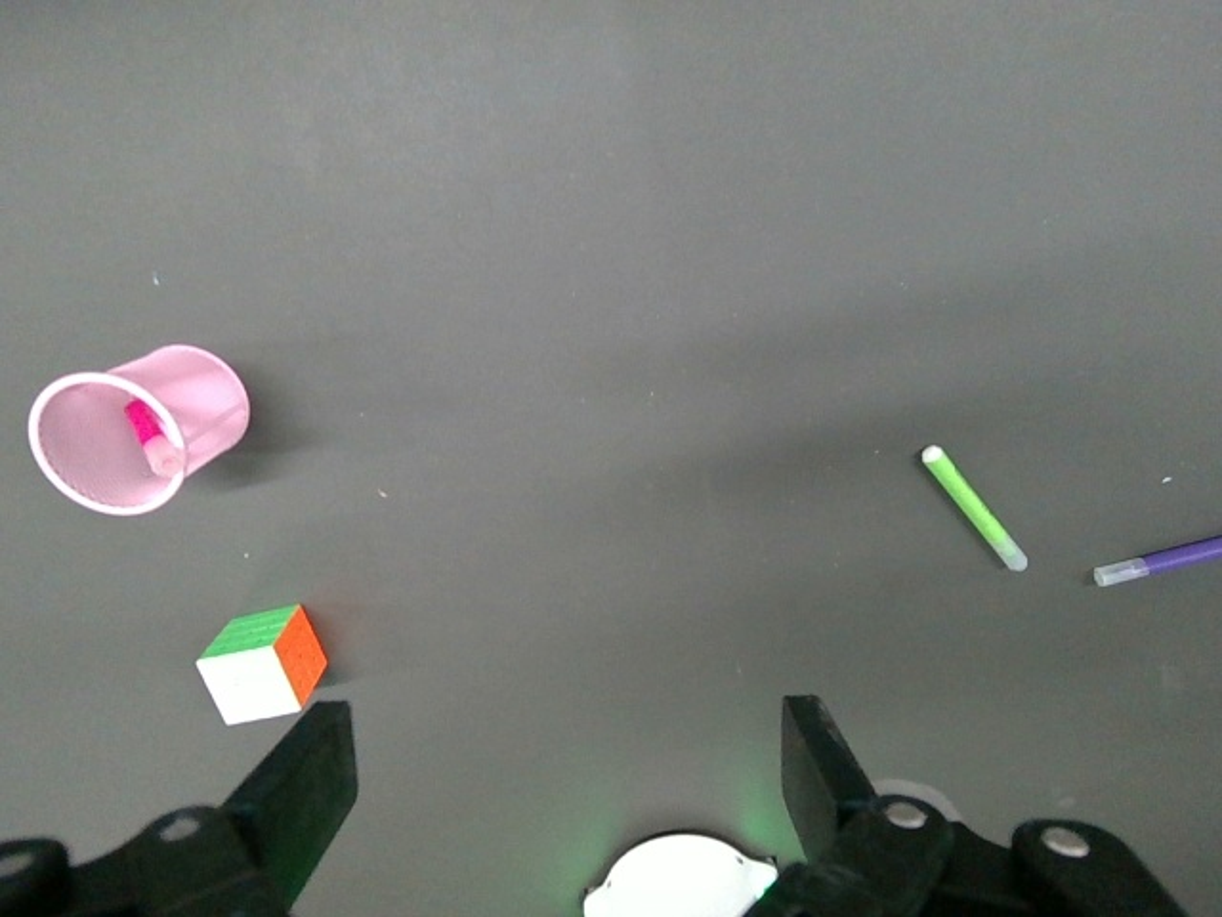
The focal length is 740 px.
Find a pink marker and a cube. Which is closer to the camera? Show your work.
Pink marker: pixel (163, 457), depth ≈ 43.1 cm
Cube: pixel (260, 669), depth ≈ 54.2 cm
Depths: 43.1 < 54.2
Closer: pink marker
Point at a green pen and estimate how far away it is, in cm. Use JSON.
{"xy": [936, 459], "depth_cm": 54.7}
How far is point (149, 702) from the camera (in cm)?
62.2
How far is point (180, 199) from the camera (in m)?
0.481
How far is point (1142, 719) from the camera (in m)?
0.648
